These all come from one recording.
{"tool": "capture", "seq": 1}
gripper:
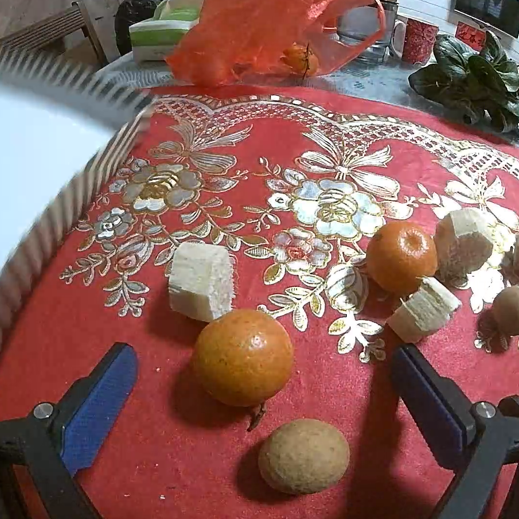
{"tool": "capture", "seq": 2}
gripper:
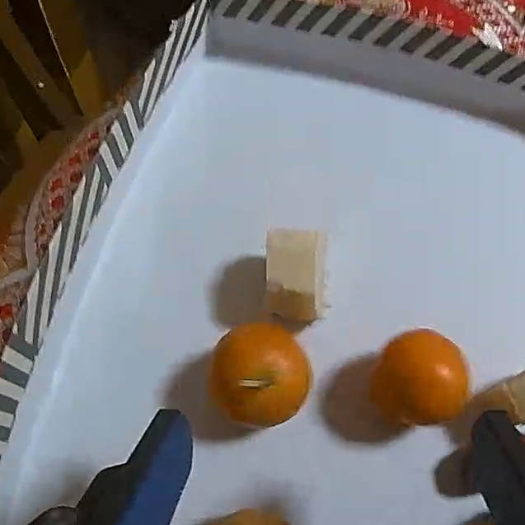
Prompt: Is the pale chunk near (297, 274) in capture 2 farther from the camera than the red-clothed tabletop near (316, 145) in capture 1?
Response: no

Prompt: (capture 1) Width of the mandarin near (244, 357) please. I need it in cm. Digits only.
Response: 3.2

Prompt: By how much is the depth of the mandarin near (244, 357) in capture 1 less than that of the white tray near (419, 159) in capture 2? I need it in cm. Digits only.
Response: 13.8

